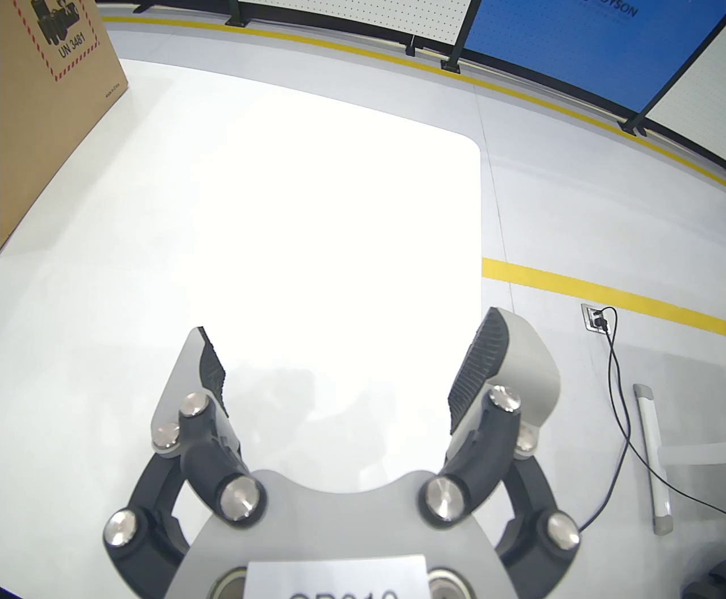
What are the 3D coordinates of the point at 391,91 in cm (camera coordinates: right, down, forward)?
(16.7, -123.4, 162.8)

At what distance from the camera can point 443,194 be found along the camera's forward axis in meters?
0.357

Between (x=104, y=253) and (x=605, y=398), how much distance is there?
145.8 cm

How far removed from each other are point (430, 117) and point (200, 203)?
5.440ft

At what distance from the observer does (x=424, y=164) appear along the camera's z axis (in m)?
0.378

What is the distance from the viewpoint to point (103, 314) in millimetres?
226

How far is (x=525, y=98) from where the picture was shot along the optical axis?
1.884 m

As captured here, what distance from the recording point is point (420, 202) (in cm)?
34.4

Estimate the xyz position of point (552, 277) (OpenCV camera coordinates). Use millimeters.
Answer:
(841, -86, 1243)

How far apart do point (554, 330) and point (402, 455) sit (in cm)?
117.1

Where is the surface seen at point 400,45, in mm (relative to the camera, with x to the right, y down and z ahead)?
(261, -1772, 1870)

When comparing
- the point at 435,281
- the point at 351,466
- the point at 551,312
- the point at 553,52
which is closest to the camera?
the point at 351,466

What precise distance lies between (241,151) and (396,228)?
217 mm

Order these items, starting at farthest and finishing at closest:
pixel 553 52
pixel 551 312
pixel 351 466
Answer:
pixel 553 52 > pixel 551 312 > pixel 351 466

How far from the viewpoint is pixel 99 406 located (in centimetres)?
19.6

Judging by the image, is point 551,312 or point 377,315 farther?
point 551,312

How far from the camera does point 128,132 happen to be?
1.040 ft

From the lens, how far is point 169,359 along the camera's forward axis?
8.68 inches

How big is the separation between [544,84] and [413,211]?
2501mm

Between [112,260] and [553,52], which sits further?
[553,52]

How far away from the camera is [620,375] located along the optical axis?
107.2cm

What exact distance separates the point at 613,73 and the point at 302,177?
273.5 centimetres

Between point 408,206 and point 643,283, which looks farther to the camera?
point 643,283
